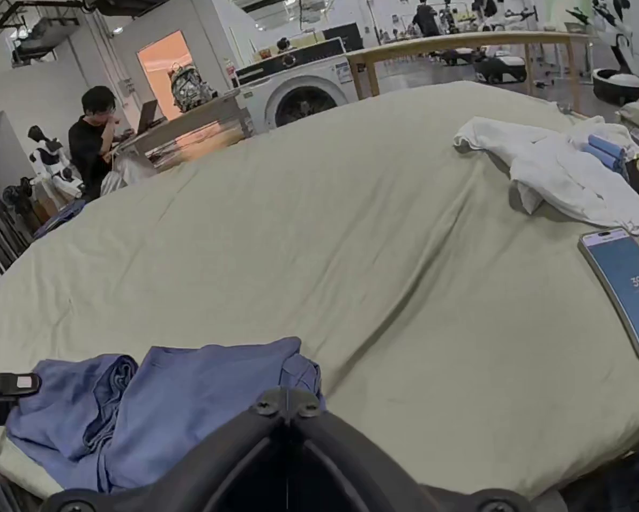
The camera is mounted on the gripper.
[request] Quick one: depth of pixel (374, 72) (millimeters)? Answer in JSON.
[reply] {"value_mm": 1484}
[request] Distance from camera: which is greater, pixel (487, 302) or pixel (325, 273)? Answer in JSON.
[reply] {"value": "pixel (325, 273)"}
[request] At what distance from the camera does pixel (329, 357) appear (millimeters)? Answer in JSON.
[reply] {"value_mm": 259}
[request] What is the direct line distance between pixel (374, 72) and pixel (329, 357) (millimeters)? Answer in JSON.
[reply] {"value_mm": 1677}
[request] Which is further off, pixel (249, 188) or pixel (86, 156)? Answer in JSON.
[reply] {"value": "pixel (86, 156)"}
[request] What distance is pixel (192, 4) from the camera at (millimeters)? Answer in JSON.
[reply] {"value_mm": 4437}
